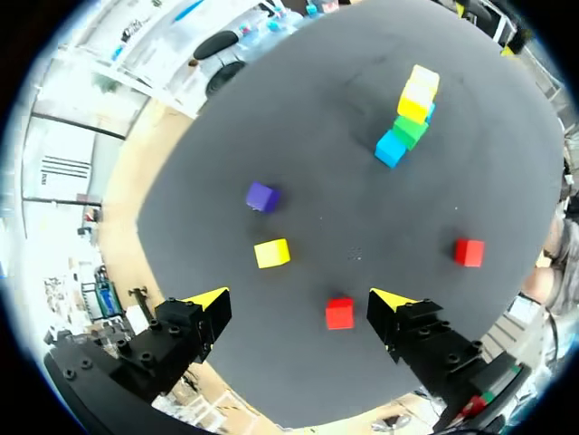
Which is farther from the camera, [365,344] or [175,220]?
[175,220]

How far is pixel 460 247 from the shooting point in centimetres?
17.5

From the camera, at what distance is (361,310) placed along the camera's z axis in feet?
0.727

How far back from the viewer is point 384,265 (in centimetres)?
21.5

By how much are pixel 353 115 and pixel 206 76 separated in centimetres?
141.8

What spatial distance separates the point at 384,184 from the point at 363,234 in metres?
0.069

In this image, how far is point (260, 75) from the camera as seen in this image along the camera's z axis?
28.4cm

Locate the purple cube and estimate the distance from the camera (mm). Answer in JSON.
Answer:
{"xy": [261, 196], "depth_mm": 237}

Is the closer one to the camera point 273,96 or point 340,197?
point 340,197

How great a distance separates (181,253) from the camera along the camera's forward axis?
323 mm

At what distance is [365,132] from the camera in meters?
0.227

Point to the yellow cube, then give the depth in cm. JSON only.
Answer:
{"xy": [272, 253], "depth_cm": 22.9}

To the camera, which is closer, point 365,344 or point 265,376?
point 365,344

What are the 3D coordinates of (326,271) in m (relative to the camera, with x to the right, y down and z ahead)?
(0.036, 0.064, 0.238)

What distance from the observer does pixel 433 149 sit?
0.645ft

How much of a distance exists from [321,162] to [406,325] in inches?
8.67

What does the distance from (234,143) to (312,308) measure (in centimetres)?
28.4

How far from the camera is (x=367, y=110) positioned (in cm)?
22.6

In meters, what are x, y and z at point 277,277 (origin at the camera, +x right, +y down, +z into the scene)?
(-0.029, 0.079, 0.259)
